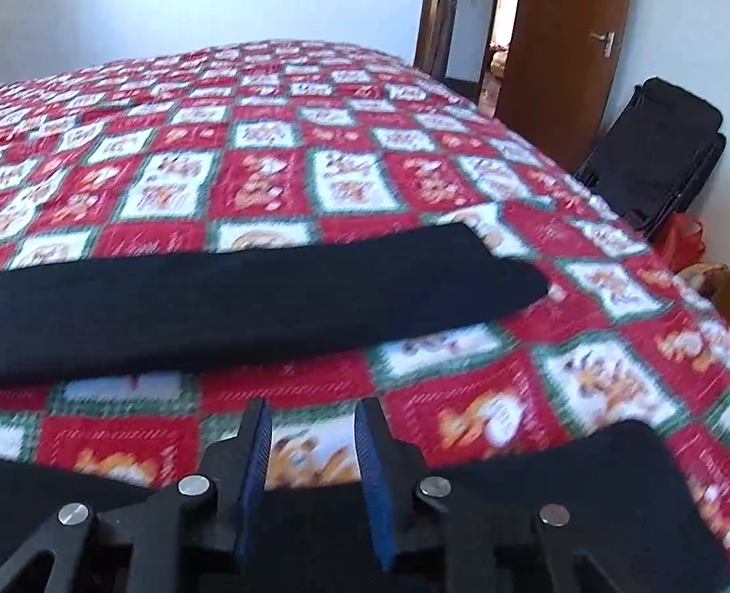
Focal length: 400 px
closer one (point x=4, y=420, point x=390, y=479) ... Point x=390, y=479
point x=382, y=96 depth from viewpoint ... 27.9in
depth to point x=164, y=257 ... 11.0in
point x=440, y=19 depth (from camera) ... 127.9in
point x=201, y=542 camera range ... 2.3in
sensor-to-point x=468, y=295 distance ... 11.0in
